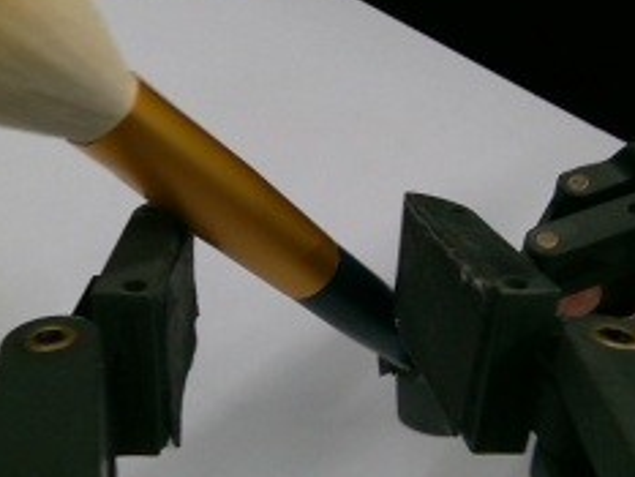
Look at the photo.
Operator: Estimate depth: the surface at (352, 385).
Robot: 8.8 inches
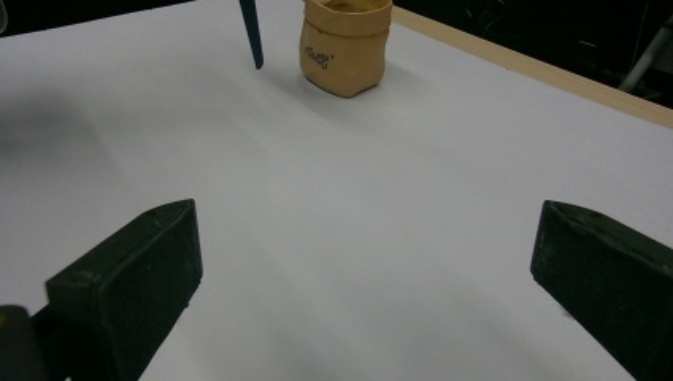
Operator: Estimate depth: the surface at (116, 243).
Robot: 2.7 inches
